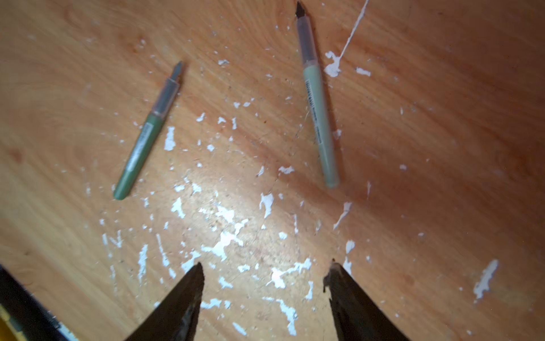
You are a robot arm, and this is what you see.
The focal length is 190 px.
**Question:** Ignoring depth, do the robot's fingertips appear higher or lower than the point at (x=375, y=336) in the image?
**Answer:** higher

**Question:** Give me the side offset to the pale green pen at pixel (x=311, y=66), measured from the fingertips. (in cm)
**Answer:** right by 2.8 cm

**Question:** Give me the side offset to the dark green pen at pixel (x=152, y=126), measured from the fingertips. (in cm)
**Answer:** left by 9.4 cm

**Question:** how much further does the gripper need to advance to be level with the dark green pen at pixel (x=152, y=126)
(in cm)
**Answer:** about 8.9 cm

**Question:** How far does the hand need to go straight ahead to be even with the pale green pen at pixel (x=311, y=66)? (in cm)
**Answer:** about 7.9 cm

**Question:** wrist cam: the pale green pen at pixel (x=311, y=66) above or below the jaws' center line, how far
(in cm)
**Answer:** up by 8.6 cm

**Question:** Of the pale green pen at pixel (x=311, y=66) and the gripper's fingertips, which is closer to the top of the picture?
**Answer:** the pale green pen at pixel (x=311, y=66)

